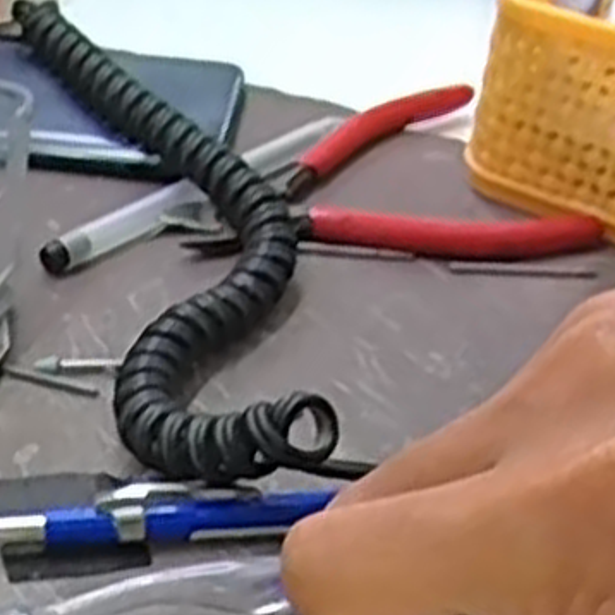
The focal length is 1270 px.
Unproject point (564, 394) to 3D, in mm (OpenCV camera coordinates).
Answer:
(36, 13, 187)

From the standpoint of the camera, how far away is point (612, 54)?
1.228 ft

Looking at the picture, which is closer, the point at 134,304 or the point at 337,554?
the point at 337,554

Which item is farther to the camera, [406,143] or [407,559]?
[406,143]

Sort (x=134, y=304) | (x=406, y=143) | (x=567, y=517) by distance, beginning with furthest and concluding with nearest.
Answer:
(x=406, y=143) → (x=134, y=304) → (x=567, y=517)

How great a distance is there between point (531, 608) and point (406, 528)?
20 mm

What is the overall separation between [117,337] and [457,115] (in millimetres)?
162

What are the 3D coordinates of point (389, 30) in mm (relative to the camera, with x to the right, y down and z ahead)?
(35, -124, 589)

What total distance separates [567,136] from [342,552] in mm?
236

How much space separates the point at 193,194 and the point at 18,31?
116mm

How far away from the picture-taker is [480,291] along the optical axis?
374mm

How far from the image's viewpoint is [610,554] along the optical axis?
168mm

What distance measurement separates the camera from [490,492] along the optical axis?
0.178 meters

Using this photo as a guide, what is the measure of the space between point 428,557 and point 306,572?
2.0 cm

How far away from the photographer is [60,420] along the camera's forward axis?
313 millimetres

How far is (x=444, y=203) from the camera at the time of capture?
42.4 cm

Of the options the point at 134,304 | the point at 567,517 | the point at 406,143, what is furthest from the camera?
the point at 406,143

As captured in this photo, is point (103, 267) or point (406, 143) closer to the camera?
point (103, 267)

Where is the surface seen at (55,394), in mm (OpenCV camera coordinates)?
(-64, 22, 319)

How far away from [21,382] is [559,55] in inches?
7.14

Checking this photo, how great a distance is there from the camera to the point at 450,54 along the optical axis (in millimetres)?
588

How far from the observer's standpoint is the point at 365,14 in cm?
58.7

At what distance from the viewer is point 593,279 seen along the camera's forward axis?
1.262ft
